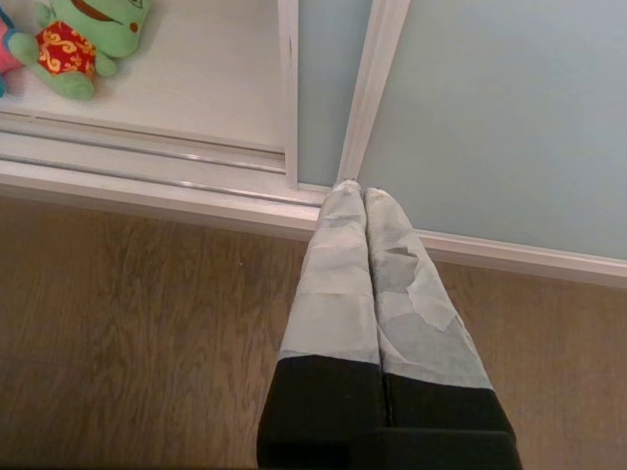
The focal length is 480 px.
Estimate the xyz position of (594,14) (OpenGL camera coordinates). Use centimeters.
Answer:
(16.7, 13.1, -27.3)

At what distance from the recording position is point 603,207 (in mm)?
527

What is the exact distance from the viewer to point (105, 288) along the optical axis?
27.39 inches

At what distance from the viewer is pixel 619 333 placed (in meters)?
0.73

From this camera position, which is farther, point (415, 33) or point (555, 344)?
point (555, 344)

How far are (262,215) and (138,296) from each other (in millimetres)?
221

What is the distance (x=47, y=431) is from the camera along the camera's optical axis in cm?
63.5

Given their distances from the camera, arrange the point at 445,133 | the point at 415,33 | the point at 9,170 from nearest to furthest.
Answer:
the point at 415,33 < the point at 445,133 < the point at 9,170

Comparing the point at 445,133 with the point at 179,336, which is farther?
the point at 179,336

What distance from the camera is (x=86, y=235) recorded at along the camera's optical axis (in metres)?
0.72

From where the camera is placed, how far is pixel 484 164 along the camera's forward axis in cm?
45.5

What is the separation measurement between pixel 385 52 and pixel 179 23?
53.9cm

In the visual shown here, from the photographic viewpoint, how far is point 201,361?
67.3 centimetres

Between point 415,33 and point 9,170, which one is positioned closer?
point 415,33

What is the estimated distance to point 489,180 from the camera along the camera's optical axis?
489 millimetres

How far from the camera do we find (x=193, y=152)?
685 mm

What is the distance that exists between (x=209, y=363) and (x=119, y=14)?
19.97 inches

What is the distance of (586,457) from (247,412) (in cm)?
49.2

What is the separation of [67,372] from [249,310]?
26.6 centimetres

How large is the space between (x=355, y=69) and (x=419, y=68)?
45 millimetres

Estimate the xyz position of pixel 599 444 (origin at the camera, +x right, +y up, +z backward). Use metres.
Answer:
(0.416, -0.306, -0.683)

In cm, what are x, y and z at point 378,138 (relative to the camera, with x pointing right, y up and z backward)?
(5.8, 8.8, -42.5)

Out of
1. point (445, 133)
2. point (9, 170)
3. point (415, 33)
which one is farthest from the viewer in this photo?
point (9, 170)
